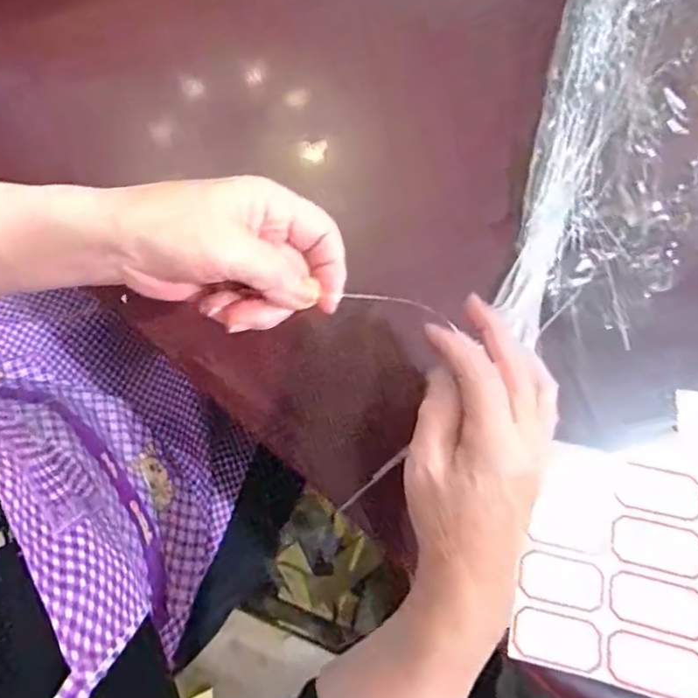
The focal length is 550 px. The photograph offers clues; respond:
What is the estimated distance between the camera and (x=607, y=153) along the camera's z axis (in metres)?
0.427

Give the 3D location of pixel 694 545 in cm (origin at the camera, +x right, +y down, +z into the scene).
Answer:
(21.3, 11.9, 41.4)

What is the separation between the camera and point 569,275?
428 mm

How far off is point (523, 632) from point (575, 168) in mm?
319

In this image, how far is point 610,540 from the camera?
0.415m

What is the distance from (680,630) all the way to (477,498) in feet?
0.659

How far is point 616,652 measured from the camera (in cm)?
40.4

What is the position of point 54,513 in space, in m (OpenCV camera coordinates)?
(-0.150, 0.082, 0.274)

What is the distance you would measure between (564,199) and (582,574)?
255mm

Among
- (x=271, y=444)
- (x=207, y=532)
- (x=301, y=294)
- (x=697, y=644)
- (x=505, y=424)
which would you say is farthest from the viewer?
(x=271, y=444)

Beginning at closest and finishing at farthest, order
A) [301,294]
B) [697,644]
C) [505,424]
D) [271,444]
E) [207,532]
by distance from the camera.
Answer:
[301,294] < [505,424] < [697,644] < [207,532] < [271,444]

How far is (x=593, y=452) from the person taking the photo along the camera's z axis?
0.426 m

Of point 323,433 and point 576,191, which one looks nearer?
point 576,191

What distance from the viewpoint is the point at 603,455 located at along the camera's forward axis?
1.397 ft

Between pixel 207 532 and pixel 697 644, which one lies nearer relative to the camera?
pixel 697 644

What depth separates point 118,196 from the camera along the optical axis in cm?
25.0

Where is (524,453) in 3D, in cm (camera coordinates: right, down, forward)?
(8.0, 4.6, 29.2)

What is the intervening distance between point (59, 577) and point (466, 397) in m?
0.210

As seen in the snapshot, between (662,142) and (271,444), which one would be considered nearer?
(662,142)

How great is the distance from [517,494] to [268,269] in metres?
0.156

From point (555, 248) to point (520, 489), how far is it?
0.210 metres

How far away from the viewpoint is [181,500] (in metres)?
0.536

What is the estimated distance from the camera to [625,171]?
0.423m
